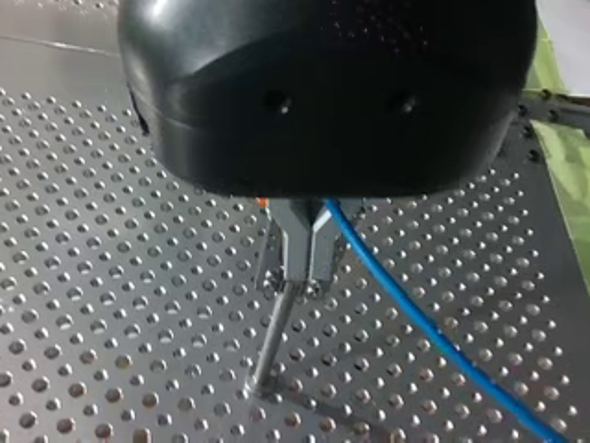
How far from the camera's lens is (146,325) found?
333 mm

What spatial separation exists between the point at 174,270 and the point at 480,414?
0.21 meters

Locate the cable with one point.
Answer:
[423, 323]

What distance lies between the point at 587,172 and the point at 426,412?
0.897 feet

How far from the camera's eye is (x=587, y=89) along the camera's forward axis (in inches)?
22.48

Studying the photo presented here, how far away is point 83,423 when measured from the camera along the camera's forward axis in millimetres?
291

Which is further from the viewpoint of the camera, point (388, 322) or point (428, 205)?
point (428, 205)

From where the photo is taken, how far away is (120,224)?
14.81 inches

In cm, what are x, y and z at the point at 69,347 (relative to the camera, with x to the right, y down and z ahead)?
(-13.0, 7.3, 31.6)

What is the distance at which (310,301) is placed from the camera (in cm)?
36.4

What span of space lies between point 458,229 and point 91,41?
351mm

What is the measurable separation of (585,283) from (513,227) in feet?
0.20

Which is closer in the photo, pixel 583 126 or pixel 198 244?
pixel 198 244

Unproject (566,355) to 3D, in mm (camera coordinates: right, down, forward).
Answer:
(176, 87, 372)

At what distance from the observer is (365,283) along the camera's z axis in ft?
1.25

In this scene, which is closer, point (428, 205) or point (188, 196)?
point (188, 196)

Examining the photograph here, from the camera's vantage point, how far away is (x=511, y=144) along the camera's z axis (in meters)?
0.50

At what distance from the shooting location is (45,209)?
0.38 m

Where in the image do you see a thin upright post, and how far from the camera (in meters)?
(271, 342), 0.279 meters
